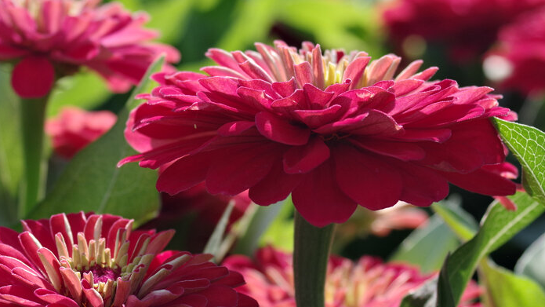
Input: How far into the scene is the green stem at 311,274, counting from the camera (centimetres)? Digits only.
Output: 33.2
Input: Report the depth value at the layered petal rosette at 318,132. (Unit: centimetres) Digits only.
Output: 30.3
